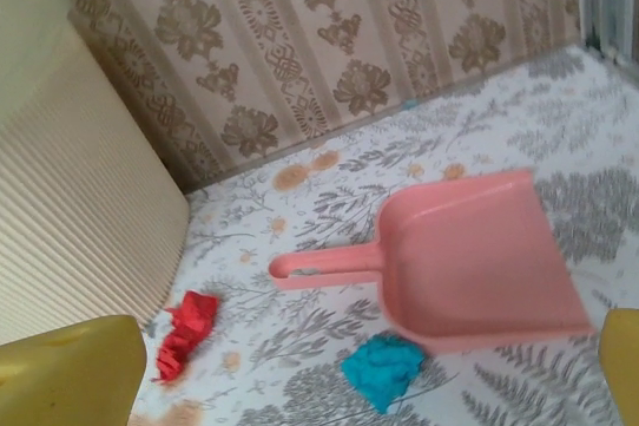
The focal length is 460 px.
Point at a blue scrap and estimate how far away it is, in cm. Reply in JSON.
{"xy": [383, 369], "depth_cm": 27.9}
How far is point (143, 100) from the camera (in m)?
0.50
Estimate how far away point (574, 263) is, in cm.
31.0
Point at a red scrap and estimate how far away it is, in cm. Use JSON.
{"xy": [189, 329], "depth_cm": 35.4}
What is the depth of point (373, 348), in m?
0.28
